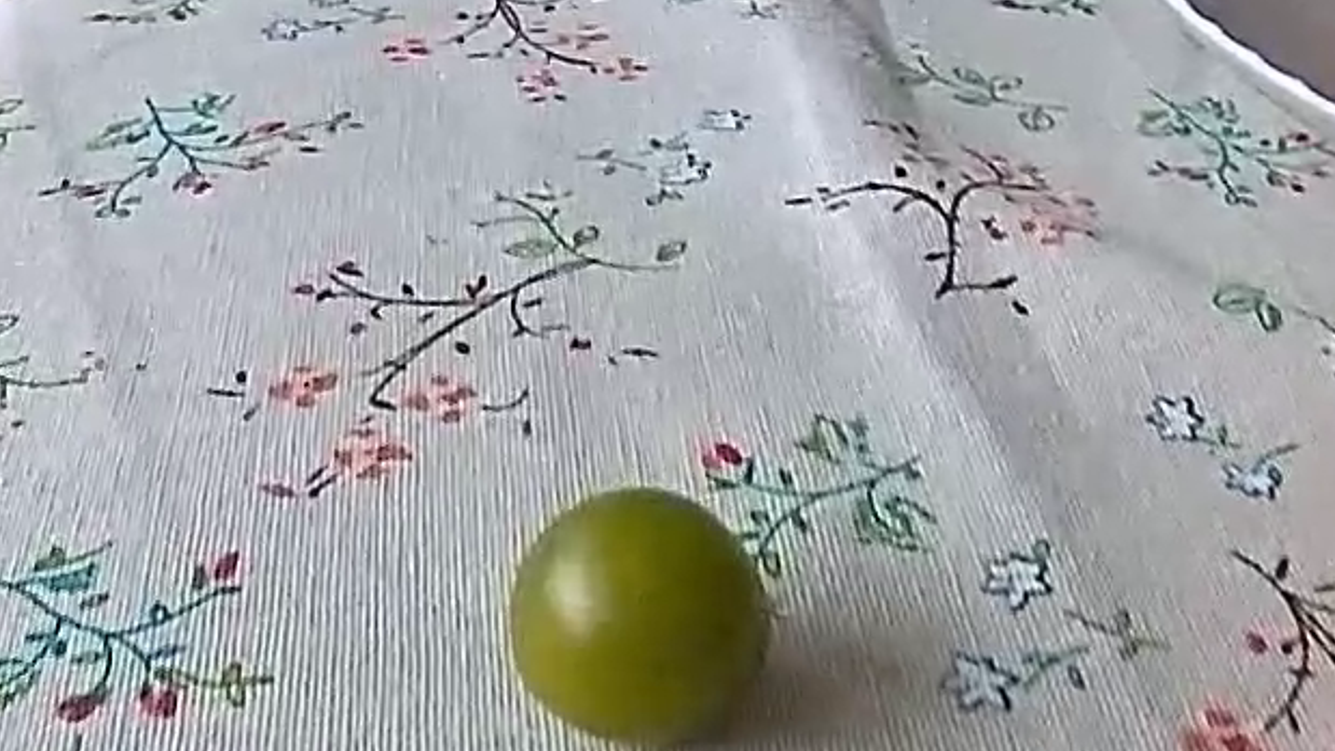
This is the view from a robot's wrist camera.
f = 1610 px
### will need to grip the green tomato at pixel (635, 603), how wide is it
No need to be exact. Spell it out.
Three centimetres.

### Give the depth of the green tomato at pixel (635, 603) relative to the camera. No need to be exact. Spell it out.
Seventeen centimetres.

